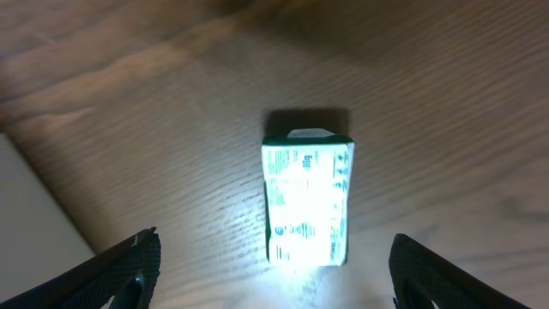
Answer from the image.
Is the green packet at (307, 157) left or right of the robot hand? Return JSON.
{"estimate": "right"}
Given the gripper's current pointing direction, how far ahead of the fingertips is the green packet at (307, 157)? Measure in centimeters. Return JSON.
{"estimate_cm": 7.8}
